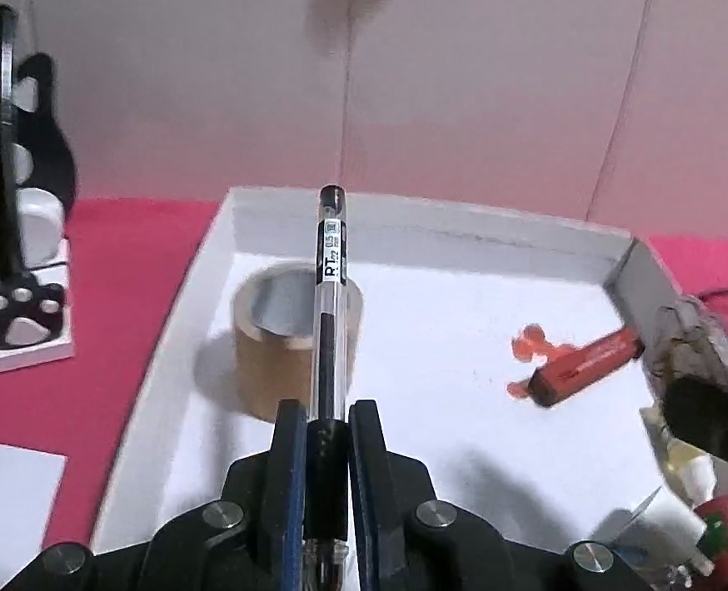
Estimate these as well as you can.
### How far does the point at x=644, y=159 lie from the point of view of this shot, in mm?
It's about 345 millimeters away.

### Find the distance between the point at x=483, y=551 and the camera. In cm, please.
7.1 centimeters from the camera.

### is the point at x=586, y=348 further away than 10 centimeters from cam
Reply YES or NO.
YES

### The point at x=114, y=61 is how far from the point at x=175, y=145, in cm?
Approximately 6.9 centimeters.

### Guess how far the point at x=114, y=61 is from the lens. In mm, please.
It's about 262 millimeters away.

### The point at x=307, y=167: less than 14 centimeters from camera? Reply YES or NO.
NO

